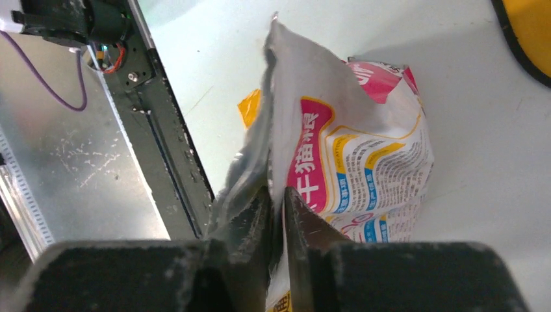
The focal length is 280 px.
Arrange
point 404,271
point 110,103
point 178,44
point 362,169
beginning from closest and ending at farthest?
point 404,271
point 362,169
point 178,44
point 110,103

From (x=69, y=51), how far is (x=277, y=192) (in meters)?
0.58

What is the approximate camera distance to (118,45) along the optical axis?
44.9 cm

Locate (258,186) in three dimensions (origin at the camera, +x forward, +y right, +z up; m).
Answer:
(0.123, -0.008, -0.013)

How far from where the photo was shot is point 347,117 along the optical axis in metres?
0.18

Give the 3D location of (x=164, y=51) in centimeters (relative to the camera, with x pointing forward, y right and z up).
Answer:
(44.1, -18.0, 16.7)

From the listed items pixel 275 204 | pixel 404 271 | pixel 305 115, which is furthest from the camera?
pixel 305 115

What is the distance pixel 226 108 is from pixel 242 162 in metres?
0.33

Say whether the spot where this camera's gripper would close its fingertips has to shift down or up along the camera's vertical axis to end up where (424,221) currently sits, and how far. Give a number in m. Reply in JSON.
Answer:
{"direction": "down", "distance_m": 0.069}

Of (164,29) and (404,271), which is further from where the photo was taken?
(164,29)

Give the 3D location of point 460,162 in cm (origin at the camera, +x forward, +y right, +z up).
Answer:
(33.8, 22.2, -0.7)

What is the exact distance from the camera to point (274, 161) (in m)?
0.12

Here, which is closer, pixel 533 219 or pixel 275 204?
pixel 275 204

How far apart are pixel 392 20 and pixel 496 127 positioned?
173mm

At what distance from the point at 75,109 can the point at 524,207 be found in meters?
0.72

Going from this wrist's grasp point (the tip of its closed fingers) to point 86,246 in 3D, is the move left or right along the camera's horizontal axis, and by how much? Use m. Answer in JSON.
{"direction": "left", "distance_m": 0.023}

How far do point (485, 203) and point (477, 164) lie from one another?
0.168ft

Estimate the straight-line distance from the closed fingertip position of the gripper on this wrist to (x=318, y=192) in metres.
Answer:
0.03

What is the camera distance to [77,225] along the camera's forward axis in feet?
1.99

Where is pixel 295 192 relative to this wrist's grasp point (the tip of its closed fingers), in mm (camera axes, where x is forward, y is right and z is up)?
(-23, 9, 2)

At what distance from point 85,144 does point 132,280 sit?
623 mm

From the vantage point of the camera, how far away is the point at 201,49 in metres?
0.42

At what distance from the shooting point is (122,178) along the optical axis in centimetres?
52.9

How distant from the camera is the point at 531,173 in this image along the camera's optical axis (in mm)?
316

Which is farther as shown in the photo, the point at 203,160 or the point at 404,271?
the point at 203,160

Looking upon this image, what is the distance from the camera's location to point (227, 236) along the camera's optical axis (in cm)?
8.2

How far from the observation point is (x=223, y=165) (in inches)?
17.75
